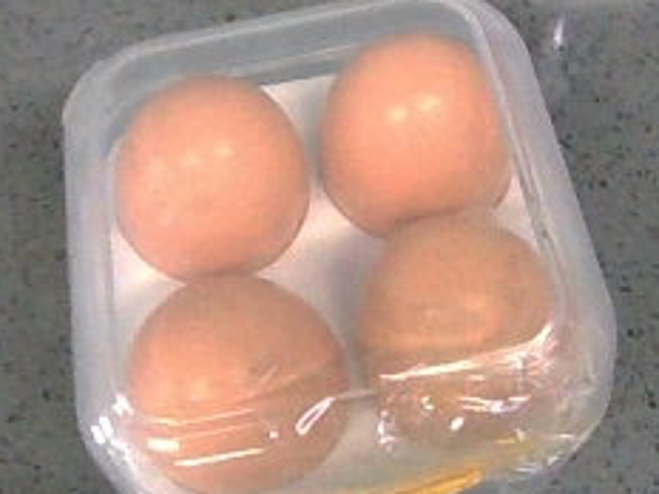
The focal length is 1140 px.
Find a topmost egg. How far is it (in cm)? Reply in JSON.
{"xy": [410, 137], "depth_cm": 22.2}
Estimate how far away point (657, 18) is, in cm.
30.5
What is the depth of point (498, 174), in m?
0.217
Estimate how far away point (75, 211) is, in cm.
22.4
